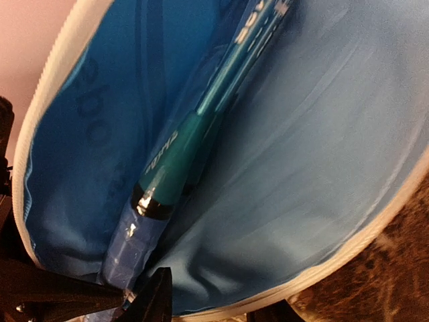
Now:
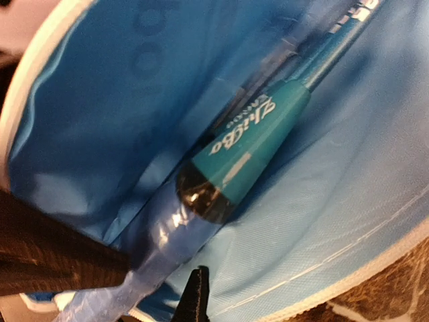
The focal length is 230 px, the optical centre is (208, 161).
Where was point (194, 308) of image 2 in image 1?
on the gripper
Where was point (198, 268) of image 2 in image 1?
on the gripper
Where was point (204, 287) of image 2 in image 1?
on the gripper
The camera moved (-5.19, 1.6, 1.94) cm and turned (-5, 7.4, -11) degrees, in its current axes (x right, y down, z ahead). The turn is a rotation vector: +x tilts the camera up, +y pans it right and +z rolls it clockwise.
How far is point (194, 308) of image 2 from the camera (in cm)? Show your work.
Match in image 1: it moves with the camera, so can't triangulate
Depth by eye ≈ 6.3 cm
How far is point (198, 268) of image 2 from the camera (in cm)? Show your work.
Match in image 1: it moves with the camera, so can't triangulate
Depth by eye ≈ 8.8 cm
